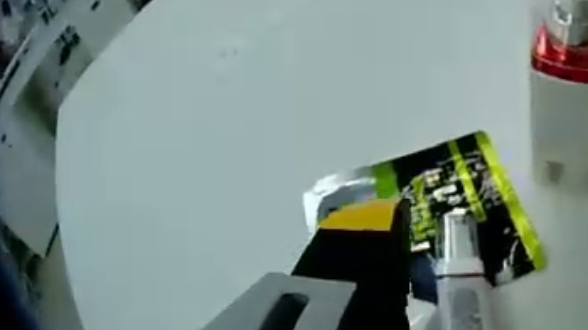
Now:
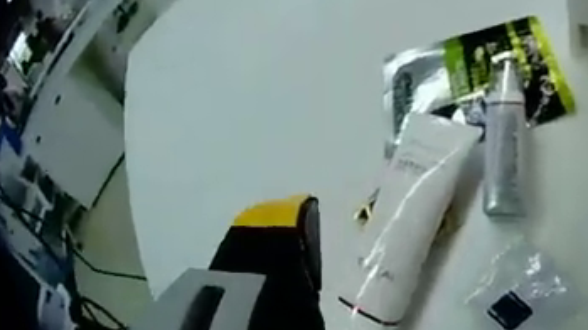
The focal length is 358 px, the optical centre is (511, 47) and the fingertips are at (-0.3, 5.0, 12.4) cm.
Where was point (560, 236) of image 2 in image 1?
out of view
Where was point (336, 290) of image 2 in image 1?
out of view
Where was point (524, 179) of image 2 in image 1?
out of view
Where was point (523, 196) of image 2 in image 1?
out of view
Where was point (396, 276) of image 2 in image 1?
out of view
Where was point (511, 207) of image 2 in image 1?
out of view
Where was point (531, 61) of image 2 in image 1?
[485, 198]
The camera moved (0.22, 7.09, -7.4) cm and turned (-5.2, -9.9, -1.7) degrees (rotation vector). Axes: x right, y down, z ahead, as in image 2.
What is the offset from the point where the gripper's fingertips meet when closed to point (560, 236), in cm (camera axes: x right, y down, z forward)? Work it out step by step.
Same point in image 1: out of view, so can't triangulate
Estimated depth ≈ 21.2 cm
Right of the camera ≈ 3.2 cm
Down from the camera ≈ 12.5 cm
From the fingertips = (right, down, depth) - fingertips = (3.2, 12.5, 21.2) - (-0.3, 5.0, 12.4) = (3.5, 7.5, 8.8) cm
Is that point where the fingertips would close? no
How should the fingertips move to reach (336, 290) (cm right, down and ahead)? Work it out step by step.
Same point in image 1: out of view, so can't triangulate
Estimated depth ≈ 19.5 cm
Right of the camera ≈ -12.9 cm
Down from the camera ≈ 17.9 cm
From the fingertips = (right, down, depth) - fingertips = (-12.9, 17.9, 19.5) - (-0.3, 5.0, 12.4) = (-12.6, 12.9, 7.1) cm
Is that point where the fingertips would close? no
